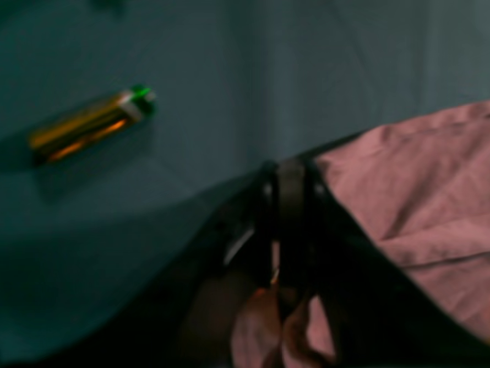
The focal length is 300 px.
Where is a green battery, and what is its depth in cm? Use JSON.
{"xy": [63, 138], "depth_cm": 13.4}
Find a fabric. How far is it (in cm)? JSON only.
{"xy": [478, 186], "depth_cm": 29.3}
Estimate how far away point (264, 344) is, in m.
0.19
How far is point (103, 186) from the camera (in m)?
0.15
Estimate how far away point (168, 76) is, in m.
0.15
